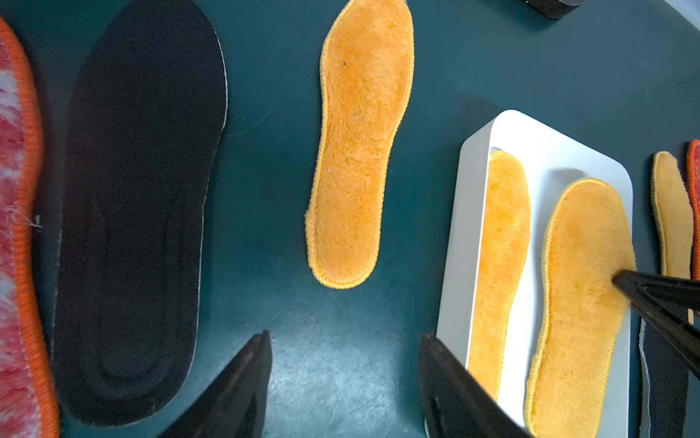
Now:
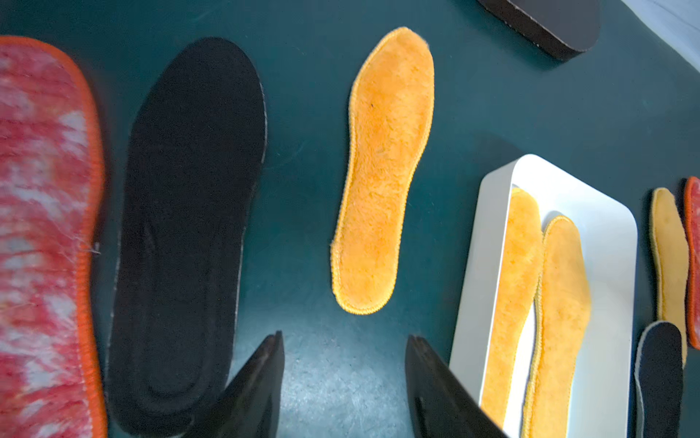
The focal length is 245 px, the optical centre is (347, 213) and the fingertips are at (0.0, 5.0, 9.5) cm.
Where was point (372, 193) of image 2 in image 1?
[348, 159]
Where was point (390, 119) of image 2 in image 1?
[366, 79]
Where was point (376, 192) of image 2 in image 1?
[353, 157]
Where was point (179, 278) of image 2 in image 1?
[133, 252]
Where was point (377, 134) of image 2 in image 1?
[351, 95]
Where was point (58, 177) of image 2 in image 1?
out of view
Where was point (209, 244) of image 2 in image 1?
[166, 215]
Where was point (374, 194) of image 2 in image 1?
[350, 160]
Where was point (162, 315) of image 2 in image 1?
[115, 293]
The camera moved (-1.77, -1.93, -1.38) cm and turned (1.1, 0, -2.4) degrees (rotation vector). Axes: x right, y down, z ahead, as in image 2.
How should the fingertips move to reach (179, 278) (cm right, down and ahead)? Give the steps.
In image 1: (133, 252)
Lens distortion: small
Corrected for the turn = (133, 252) rotated by (-1.1, 0, 2.4) degrees = (131, 248)
Shift in x = 131 − 179 = -48 px
Pixels from centre = 131 − 347 = -216 px
Depth = (focal length × move right − pixels from centre × move ahead) / shift = (245 × (-1.77) − (-216) × (-1.38)) / (-48) = (-433.65 − 298.08) / (-48) = -731.73 / (-48) = 15.2 cm
Right of the camera ≈ -10.4 cm
Down from the camera ≈ 3.8 cm
Offset = (right, down, depth) − fingertips = (-10.4, 3.8, 15.2) − (0.0, 5.0, 9.5) = (-10.4, -1.2, 5.7) cm
Between the fingers? no
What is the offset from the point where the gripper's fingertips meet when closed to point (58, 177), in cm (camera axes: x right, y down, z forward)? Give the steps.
In image 1: out of view, so can't triangulate
Depth ≈ 13.7 cm
Right of the camera ≈ -16.2 cm
Down from the camera ≈ -1.8 cm
Offset = (right, down, depth) − fingertips = (-16.2, -1.8, 13.7) − (0.0, 5.0, 9.5) = (-16.2, -6.8, 4.2) cm
Between the fingers? no
